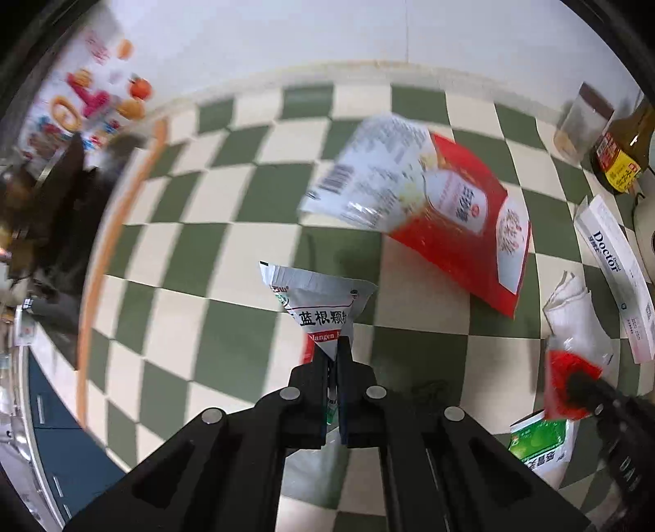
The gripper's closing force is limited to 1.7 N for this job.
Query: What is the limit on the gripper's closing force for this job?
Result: 1.7 N.
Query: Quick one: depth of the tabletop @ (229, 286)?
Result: About 0.210 m
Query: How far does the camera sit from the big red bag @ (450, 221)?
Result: About 0.193 m
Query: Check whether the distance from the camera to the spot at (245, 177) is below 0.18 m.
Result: No
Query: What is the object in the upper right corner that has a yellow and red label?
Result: A brown bottle.
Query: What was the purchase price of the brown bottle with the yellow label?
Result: The photo does not show what the bottle cost, so I cannot tell.
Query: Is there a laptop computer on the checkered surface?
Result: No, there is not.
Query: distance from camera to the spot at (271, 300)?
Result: About 0.201 m
